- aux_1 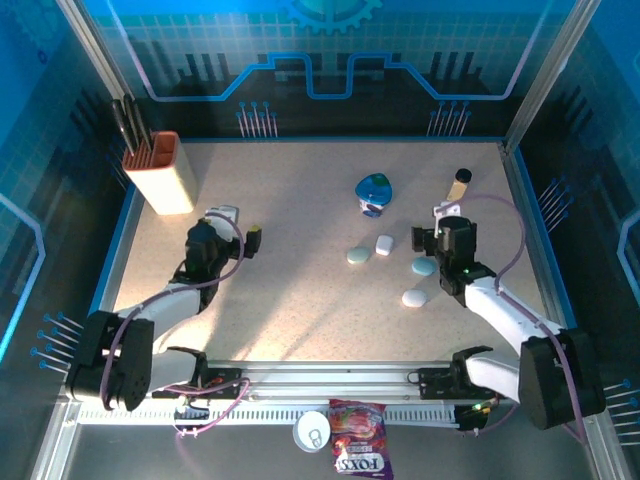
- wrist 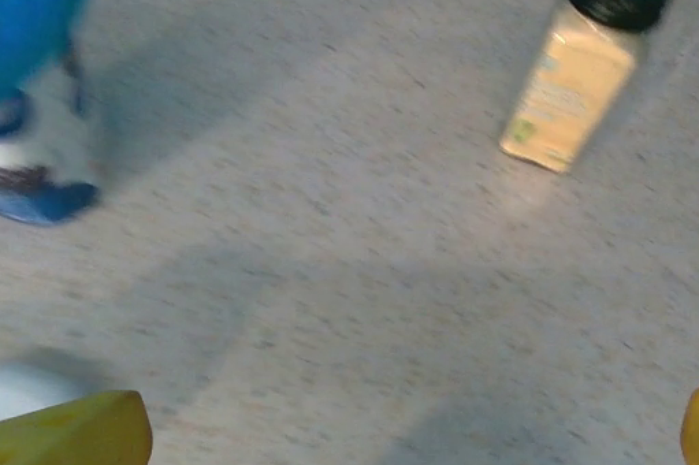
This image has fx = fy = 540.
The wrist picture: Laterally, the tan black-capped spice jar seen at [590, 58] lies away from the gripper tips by 7.7 cm right.
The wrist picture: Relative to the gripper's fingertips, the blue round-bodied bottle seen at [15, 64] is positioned 11.7 cm left, 4.4 cm up and 9.1 cm forward.
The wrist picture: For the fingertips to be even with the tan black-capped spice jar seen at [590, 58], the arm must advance 16.9 cm.
